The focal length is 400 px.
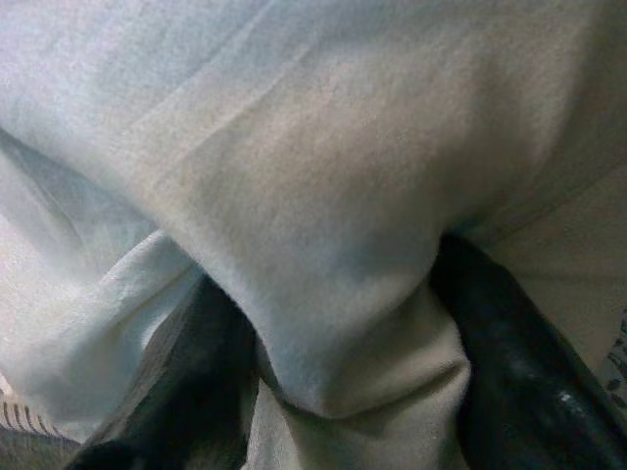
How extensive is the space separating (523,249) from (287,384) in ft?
0.203

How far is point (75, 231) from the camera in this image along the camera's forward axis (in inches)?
3.60

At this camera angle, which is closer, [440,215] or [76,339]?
[440,215]

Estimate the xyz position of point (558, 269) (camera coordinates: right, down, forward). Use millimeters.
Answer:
(57, 9, 93)

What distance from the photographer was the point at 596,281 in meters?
0.095

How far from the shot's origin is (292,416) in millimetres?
69

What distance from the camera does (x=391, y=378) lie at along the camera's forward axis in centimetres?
6.5

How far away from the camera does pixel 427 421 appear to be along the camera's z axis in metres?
0.065

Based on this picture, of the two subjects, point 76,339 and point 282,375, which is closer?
point 282,375

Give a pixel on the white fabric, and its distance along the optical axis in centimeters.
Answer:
[342, 246], 5.6 centimeters

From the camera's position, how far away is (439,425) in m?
0.065

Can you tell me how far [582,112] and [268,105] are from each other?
49mm

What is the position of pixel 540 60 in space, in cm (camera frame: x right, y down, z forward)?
(3.3, -2.5, 5.8)

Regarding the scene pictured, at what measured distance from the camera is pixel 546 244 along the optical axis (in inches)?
3.57

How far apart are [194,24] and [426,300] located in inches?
2.22

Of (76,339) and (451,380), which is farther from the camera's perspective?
(76,339)

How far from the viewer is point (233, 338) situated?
0.197 ft

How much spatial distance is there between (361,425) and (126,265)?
55 mm
